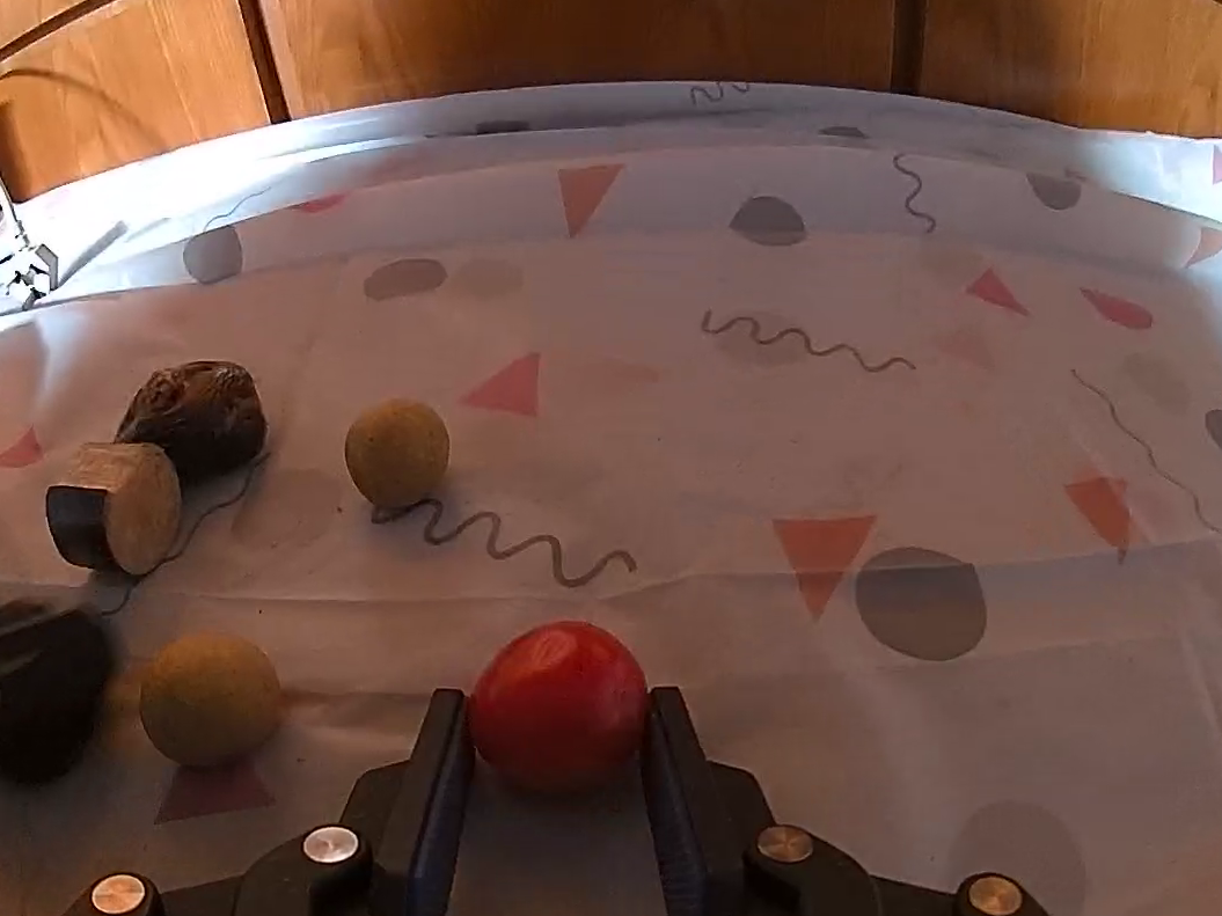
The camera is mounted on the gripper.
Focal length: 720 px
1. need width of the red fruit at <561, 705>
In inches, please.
1.1 in
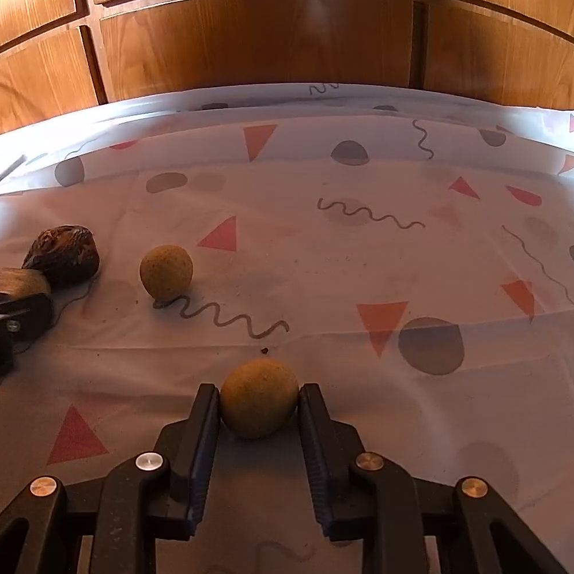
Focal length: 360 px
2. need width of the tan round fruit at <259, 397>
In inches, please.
1.0 in
